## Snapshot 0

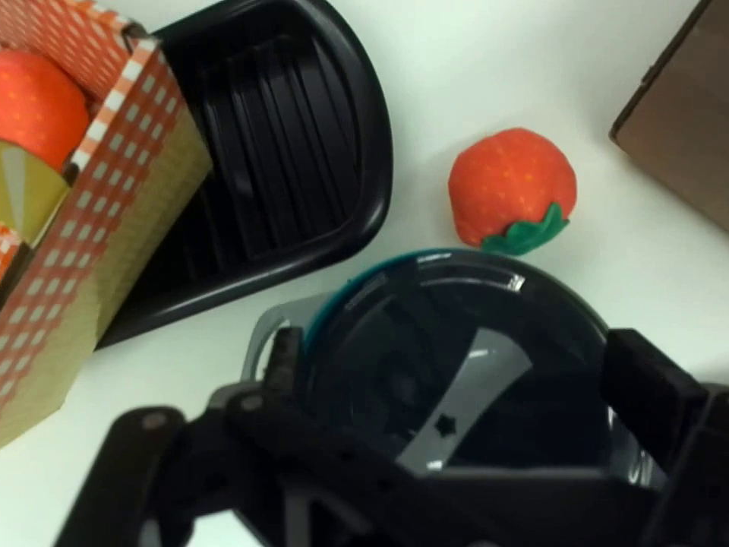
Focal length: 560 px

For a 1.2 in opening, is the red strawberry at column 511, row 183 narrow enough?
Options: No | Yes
No
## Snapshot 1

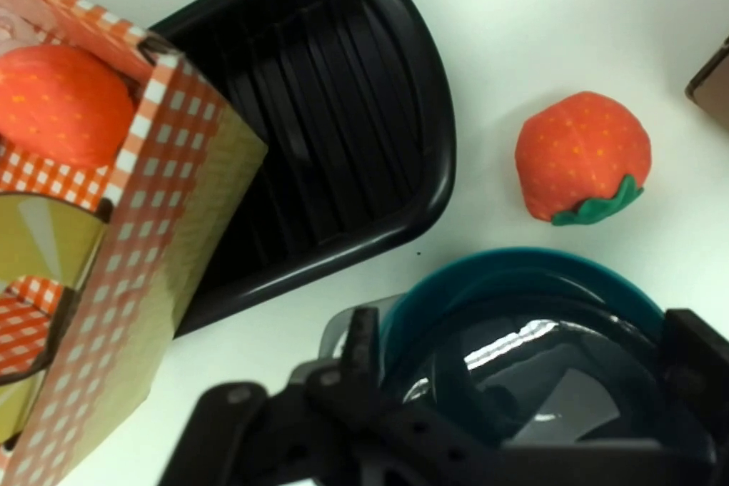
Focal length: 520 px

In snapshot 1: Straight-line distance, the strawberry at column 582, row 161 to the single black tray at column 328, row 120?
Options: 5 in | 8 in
5 in
